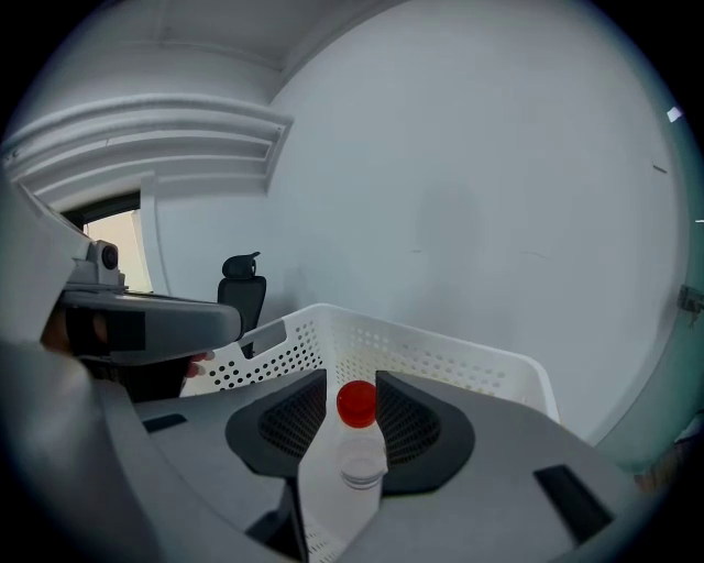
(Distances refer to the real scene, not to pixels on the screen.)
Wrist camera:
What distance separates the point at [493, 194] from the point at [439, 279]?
about 364 mm
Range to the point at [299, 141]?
about 878 mm
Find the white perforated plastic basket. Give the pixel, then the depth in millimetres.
[462, 353], 175 mm
